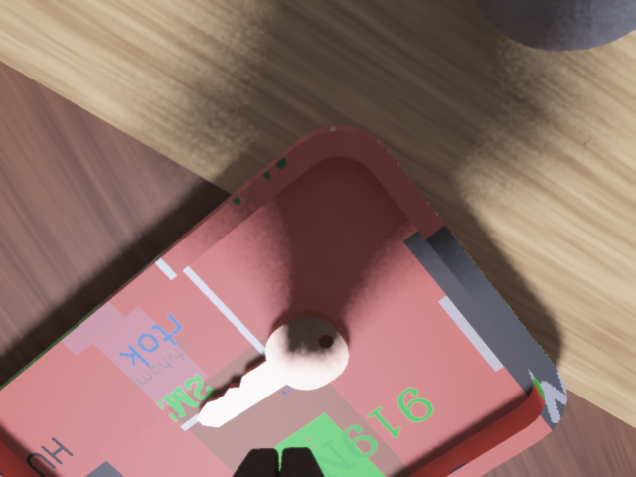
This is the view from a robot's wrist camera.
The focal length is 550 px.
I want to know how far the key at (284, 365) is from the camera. 14.6 centimeters.
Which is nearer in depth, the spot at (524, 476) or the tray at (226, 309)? The tray at (226, 309).
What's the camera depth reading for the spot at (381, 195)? 13.5 centimeters.
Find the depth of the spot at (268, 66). 12.9 centimeters.
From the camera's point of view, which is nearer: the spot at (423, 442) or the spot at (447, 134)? The spot at (447, 134).
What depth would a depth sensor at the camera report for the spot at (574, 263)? 14.3 centimeters.
